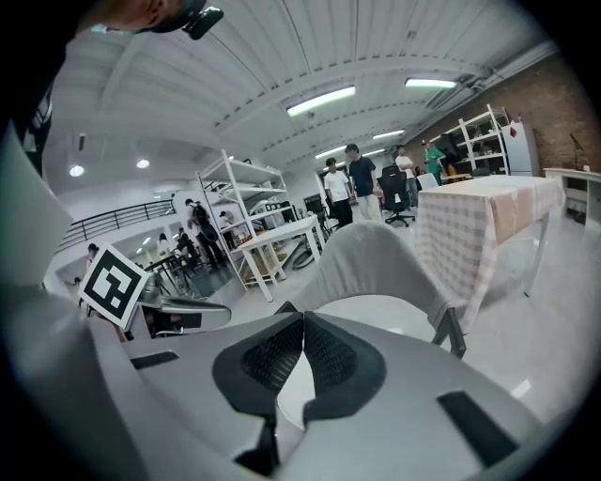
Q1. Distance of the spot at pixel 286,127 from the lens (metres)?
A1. 3.022 metres, roughly.

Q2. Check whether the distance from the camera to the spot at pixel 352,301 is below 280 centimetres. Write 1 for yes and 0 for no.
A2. 1

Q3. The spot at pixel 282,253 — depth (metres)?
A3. That's 2.592 metres.

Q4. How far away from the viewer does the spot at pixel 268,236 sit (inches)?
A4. Approximately 61.0 inches.

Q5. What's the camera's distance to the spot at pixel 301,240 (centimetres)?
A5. Around 381.3 centimetres.

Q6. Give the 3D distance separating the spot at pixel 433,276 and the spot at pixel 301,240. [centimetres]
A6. I get 353.5 centimetres.

